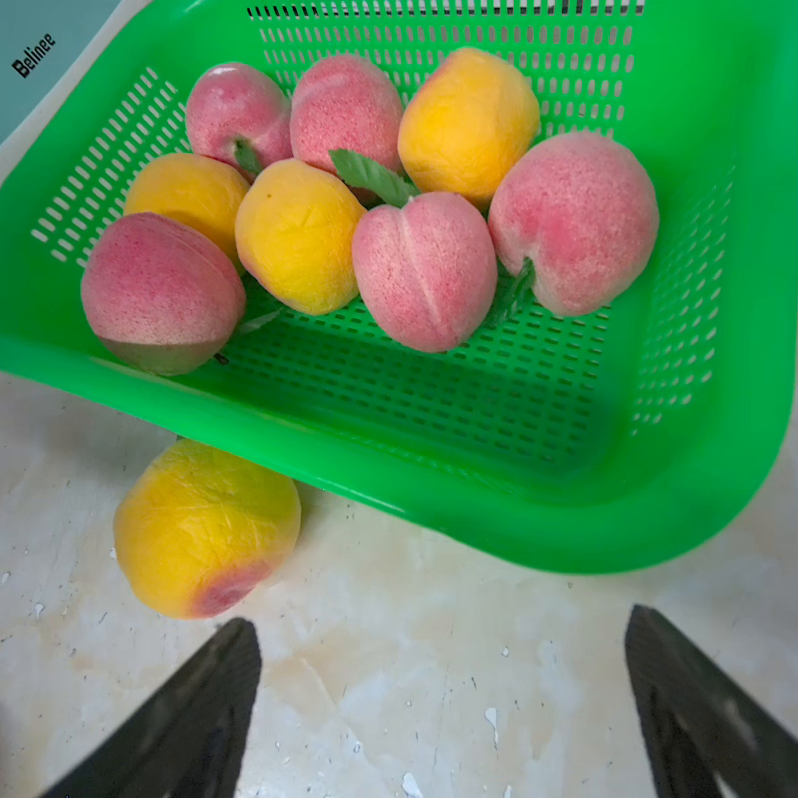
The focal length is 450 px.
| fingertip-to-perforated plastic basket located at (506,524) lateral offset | Right by 19 mm |
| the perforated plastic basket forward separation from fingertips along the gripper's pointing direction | 43 mm |
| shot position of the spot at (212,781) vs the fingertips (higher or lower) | Lower |
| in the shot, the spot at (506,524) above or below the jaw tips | Above |
